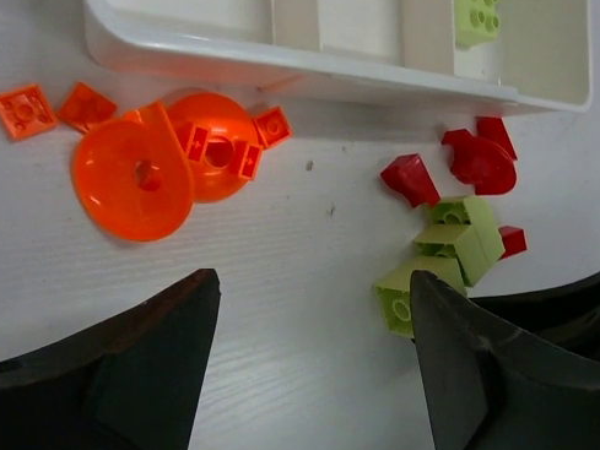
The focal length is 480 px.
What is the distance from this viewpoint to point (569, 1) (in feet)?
0.941

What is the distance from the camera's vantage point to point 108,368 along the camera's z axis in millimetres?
80

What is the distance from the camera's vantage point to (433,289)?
0.120 meters

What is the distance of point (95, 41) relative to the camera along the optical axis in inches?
6.67

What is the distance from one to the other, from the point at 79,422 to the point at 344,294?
0.647 feet

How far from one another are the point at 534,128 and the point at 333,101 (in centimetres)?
19.1

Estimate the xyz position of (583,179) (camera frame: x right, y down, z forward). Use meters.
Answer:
(0.245, -0.039, 0.395)

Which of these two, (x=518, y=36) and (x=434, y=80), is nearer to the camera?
(x=434, y=80)

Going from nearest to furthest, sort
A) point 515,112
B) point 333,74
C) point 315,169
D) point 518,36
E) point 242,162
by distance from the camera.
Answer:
point 333,74 → point 242,162 → point 315,169 → point 515,112 → point 518,36

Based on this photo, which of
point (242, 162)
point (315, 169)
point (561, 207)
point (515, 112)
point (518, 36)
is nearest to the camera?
point (242, 162)

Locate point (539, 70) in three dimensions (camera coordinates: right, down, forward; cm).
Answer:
(15.9, -10.3, 30.6)

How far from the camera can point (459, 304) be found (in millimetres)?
108

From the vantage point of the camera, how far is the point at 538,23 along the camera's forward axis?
0.997 ft

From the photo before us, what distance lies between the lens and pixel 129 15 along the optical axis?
7.73 inches

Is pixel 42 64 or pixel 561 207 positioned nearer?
pixel 42 64

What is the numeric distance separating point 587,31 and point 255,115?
0.216 metres

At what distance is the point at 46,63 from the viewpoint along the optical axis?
18.5cm

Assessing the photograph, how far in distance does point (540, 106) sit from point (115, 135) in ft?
0.711

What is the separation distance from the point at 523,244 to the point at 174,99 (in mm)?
242

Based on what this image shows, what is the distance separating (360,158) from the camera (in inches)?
10.40

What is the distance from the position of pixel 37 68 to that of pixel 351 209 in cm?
15.5

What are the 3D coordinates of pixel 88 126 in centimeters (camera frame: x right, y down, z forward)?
(-8.0, -3.7, 18.9)

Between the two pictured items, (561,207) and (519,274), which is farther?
(561,207)
